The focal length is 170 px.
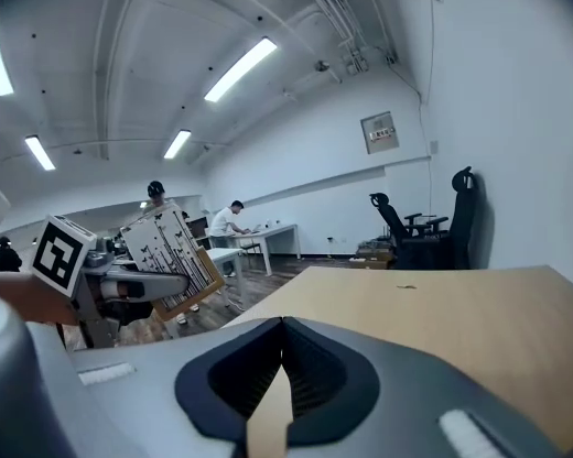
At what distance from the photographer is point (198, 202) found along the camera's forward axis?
4.96 metres

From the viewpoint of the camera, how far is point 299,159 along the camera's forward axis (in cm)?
276.2

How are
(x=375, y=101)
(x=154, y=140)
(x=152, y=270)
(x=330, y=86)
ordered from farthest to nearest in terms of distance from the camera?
(x=154, y=140)
(x=330, y=86)
(x=375, y=101)
(x=152, y=270)

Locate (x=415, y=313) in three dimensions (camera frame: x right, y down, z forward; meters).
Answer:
(0.301, 0.192, 0.303)

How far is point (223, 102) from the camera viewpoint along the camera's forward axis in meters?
2.41

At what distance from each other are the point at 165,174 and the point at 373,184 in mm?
4824

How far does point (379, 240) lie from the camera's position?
2.15 metres

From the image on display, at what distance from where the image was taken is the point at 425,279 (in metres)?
0.42

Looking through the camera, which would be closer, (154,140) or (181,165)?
(154,140)

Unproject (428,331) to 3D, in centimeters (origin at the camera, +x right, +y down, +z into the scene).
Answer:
(28.4, 20.2, 23.9)

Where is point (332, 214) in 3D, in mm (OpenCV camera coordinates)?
(762, -252, 2732)

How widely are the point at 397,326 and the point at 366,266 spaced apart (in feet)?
6.71

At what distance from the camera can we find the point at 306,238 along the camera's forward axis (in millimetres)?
3137

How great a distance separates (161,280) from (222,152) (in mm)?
4549

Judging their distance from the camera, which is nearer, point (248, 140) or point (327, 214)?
point (327, 214)

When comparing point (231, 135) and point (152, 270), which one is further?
point (231, 135)

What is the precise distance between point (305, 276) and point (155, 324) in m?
2.06

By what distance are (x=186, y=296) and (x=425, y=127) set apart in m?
2.66

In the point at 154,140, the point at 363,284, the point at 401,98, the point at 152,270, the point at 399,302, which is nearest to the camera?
the point at 152,270

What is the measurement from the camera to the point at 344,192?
2.52 metres

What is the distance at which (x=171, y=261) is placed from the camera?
19.5 centimetres

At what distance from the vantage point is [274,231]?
2727 mm

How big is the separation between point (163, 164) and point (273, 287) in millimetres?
4318
